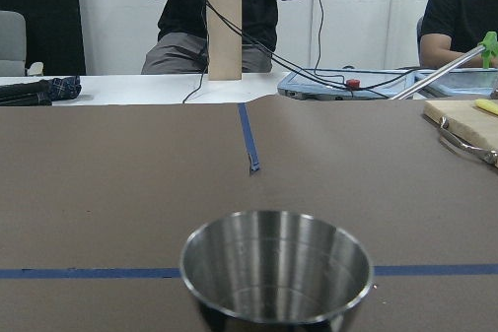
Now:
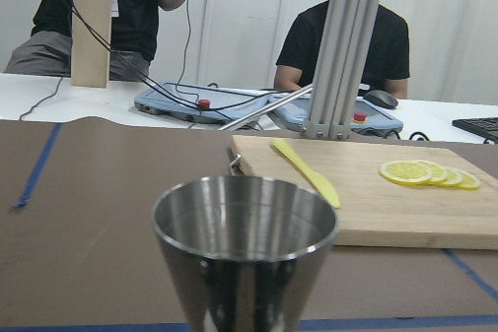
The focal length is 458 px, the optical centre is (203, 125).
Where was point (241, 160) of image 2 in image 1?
[450, 121]
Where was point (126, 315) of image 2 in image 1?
[422, 257]
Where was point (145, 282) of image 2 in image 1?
[420, 229]
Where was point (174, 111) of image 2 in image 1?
[322, 94]
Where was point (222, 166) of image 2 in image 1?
[426, 129]
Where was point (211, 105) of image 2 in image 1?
[361, 85]
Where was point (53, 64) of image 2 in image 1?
[184, 63]
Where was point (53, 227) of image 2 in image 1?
[296, 185]
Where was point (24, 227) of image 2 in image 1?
[269, 186]
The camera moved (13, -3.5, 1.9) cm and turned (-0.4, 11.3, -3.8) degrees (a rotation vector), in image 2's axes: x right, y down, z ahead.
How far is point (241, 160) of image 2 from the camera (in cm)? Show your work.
Match in image 1: (450, 121)
Lens distortion: small
Without the rotation = (450, 121) rotated by (0.4, -11.3, 3.8) degrees = (343, 130)
Disparity in x = 343 - 241 = 102 px
Pixels from centre = 343 - 203 = 140 px
Depth = (focal length * move right - pixels from centre * move ahead) / disparity = (458 * 13 - 140 * 1.9) / 102 = (5954 - 266) / 102 = 5688 / 102 = 55.8 cm
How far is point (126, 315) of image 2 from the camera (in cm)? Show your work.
Match in image 1: (422, 257)
Lens distortion: small
Without the rotation = (422, 257) rotated by (0.4, -11.3, 3.8) degrees = (311, 255)
Disparity in x = 311 - 126 = 185 px
Pixels from centre = 311 - 203 = 108 px
Depth = (focal length * move right - pixels from centre * move ahead) / disparity = (458 * 13 - 108 * 1.9) / 185 = (5954 - 205.2) / 185 = 5748.8 / 185 = 31.1 cm
